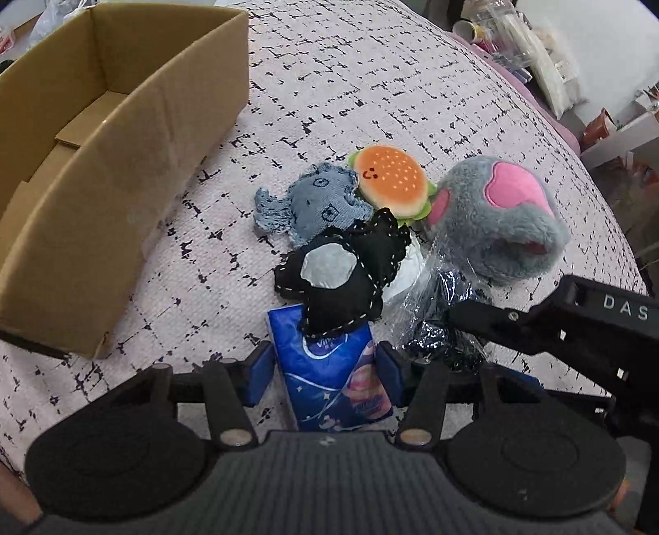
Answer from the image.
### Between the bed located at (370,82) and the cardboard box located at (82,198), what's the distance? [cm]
27.7 centimeters

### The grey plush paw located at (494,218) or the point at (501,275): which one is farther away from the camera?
the point at (501,275)

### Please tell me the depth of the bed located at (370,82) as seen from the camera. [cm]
26.1 centimeters

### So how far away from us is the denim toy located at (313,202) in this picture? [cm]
17.3 centimeters

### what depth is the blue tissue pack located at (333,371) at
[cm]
13.1 centimeters

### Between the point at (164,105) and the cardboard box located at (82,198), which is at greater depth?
the point at (164,105)

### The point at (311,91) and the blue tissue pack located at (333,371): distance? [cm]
22.9 centimeters

